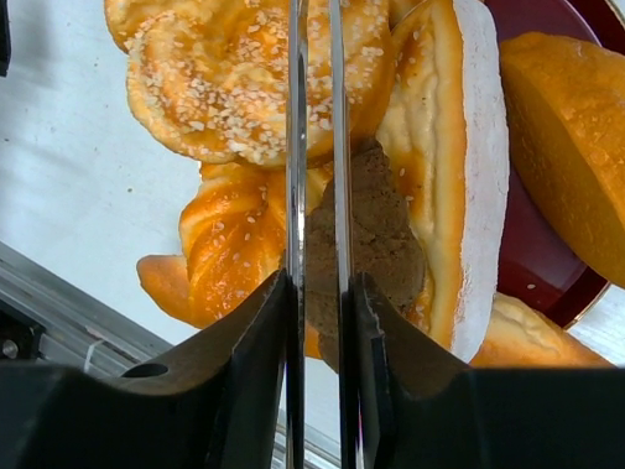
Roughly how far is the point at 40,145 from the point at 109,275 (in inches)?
5.43

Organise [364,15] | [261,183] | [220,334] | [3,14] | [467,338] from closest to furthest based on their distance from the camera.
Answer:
[220,334]
[364,15]
[467,338]
[261,183]
[3,14]

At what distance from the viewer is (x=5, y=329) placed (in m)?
0.52

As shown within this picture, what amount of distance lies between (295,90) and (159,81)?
0.07 meters

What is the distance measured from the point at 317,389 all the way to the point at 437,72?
0.27 metres

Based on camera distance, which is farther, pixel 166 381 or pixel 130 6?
pixel 130 6

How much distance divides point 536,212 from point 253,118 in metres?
0.21

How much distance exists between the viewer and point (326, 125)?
0.15m

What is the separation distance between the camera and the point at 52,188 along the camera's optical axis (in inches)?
18.43

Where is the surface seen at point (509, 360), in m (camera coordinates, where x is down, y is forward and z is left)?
(0.071, 0.267, -0.111)

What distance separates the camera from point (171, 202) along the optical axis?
42.2 centimetres

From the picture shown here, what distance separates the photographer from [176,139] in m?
0.20

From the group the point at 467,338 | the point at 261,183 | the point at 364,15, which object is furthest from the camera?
the point at 261,183

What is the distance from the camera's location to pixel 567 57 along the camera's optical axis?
0.753 ft

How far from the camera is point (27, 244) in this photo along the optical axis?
1.617 ft

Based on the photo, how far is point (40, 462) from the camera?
0.04 metres

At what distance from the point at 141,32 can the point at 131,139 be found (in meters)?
0.24

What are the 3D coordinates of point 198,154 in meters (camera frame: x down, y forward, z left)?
(-0.033, 0.203, 0.047)

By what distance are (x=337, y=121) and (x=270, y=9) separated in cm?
7.8

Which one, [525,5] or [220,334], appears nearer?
[220,334]

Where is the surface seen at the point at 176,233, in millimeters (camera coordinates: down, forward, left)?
(-1, 425, 116)

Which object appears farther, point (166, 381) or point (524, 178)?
point (524, 178)

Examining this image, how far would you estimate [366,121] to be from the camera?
22.3 centimetres
